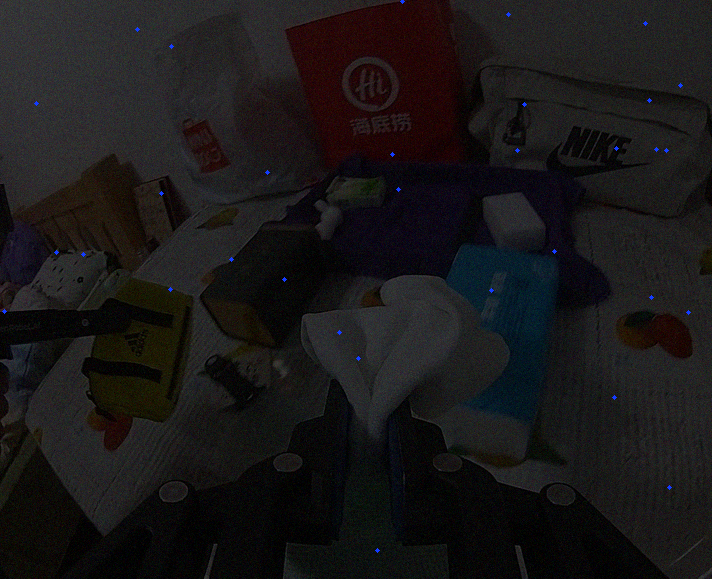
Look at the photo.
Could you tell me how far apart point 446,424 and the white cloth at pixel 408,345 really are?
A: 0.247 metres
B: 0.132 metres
B
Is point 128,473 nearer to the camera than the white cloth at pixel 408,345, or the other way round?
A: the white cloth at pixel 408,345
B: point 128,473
A
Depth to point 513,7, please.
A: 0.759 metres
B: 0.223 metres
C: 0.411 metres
C
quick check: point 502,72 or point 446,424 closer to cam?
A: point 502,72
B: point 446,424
B
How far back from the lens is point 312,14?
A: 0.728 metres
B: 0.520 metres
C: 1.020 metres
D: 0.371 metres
B
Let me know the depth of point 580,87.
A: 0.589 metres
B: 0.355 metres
B
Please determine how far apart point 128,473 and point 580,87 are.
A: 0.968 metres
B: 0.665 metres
B
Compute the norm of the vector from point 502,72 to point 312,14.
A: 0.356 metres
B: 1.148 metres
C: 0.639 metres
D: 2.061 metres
A
